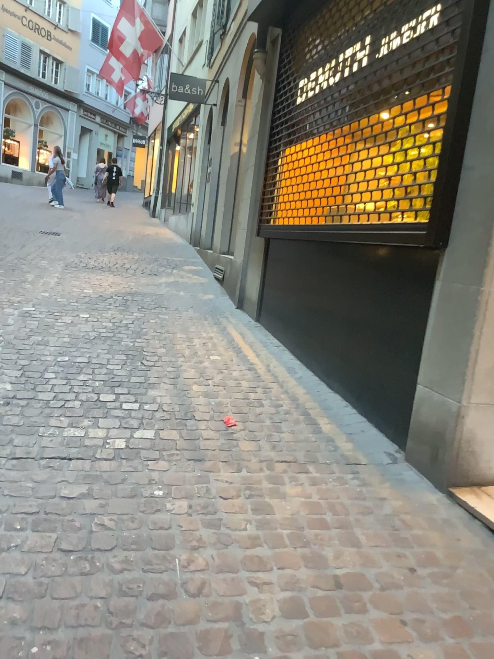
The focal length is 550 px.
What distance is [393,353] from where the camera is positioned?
9.53 ft

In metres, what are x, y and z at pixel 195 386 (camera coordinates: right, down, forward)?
(-0.31, 0.39, 3.36)

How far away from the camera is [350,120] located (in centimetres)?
338

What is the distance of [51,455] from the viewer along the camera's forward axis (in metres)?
2.33

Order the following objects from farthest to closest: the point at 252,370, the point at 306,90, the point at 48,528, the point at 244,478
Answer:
the point at 306,90, the point at 252,370, the point at 244,478, the point at 48,528

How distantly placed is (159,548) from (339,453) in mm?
1173

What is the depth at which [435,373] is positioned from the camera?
2.52 meters

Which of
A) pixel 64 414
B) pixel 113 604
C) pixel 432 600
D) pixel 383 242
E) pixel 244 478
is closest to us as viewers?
pixel 113 604

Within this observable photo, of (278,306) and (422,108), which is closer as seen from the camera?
(422,108)

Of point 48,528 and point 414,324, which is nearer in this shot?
point 48,528

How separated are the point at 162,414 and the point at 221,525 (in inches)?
39.2

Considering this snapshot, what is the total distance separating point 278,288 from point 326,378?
1321mm

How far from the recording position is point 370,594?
1721mm

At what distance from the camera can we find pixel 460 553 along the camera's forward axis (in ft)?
6.57

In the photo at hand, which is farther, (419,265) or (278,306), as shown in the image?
(278,306)

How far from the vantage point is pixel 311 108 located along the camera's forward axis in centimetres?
412

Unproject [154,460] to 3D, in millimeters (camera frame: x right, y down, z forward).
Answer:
(-402, 607, 2402)

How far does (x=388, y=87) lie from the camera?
9.77 feet

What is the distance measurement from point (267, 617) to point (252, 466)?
0.91m

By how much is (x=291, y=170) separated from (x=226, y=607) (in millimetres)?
3424

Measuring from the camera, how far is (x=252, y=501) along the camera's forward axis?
7.14 feet

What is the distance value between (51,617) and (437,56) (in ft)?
9.19

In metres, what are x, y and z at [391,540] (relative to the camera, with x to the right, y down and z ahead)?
(0.54, 0.81, 2.02)
